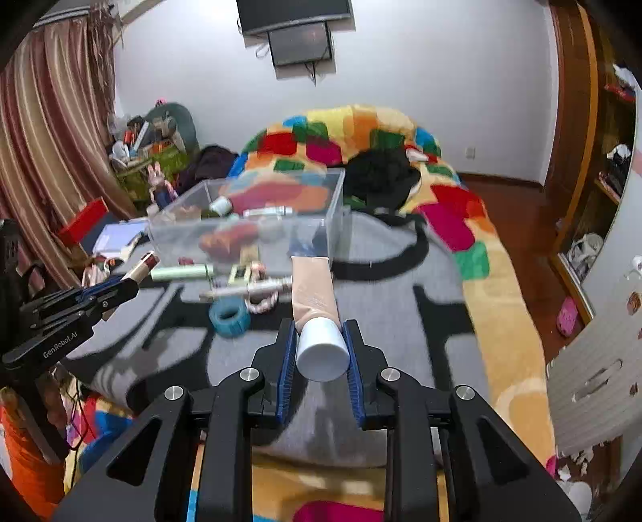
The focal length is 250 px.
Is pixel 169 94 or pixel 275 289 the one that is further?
pixel 169 94

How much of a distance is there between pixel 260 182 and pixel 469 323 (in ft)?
1.17

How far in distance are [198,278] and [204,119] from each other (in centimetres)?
187.6

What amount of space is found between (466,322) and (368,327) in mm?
98

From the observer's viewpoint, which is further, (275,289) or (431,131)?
(431,131)

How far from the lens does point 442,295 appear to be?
9.22 inches

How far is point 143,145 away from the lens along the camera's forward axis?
1.40 metres

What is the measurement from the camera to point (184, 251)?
0.975 feet

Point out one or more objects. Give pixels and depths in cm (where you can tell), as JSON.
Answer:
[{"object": "box", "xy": [335, 225]}, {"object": "colourful blanket", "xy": [462, 225], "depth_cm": 51.9}, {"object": "peach tube", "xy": [312, 287], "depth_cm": 13.2}]

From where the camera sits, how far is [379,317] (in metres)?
0.23

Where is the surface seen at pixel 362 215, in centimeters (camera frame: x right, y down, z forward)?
(6.9, -7.5, 35.6)

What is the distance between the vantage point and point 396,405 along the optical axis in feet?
0.20

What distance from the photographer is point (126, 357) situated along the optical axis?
0.654 feet

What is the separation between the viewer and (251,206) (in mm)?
413

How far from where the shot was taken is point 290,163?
0.81 m

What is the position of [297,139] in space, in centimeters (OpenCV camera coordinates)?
(-6.6, -48.0, 85.4)

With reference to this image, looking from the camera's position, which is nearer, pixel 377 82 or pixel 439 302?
pixel 439 302

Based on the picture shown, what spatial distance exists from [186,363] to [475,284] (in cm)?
49.2
